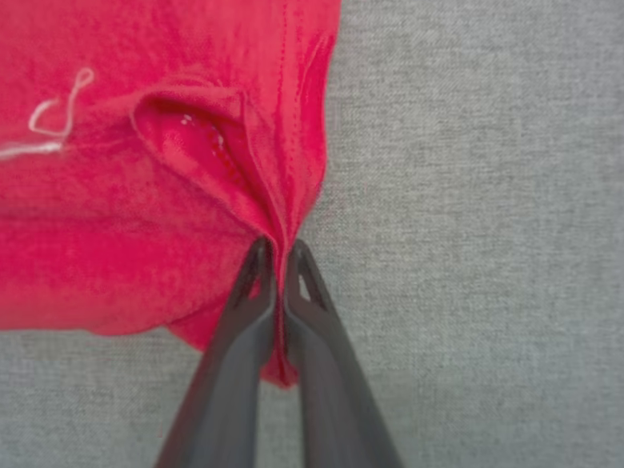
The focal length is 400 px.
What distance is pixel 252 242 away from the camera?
0.366 ft

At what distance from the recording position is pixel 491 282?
0.412ft

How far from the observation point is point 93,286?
0.364ft

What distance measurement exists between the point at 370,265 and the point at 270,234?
3.5cm

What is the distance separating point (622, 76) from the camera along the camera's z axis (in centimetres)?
12.4

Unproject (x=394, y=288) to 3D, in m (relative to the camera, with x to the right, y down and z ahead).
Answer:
(0.025, 0.016, 0.124)

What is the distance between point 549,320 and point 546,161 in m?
0.048

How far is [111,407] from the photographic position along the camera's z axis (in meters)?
0.124

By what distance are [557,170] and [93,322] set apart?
14.7cm

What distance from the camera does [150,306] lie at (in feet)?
0.372

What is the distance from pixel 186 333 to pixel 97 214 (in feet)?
0.147

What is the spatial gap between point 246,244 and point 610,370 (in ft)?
0.387

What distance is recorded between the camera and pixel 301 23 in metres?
0.108

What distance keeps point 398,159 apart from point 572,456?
0.108 meters

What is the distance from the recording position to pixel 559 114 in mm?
123

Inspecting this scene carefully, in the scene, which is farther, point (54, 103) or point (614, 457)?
point (614, 457)

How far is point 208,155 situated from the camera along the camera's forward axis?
0.109m

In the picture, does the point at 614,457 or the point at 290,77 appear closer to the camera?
the point at 290,77

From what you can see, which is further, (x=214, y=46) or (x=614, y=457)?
(x=614, y=457)

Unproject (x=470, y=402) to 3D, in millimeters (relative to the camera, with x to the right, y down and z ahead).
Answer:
(48, 52, 129)

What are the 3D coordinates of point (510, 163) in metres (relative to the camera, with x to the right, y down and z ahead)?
(0.059, -0.021, 0.123)
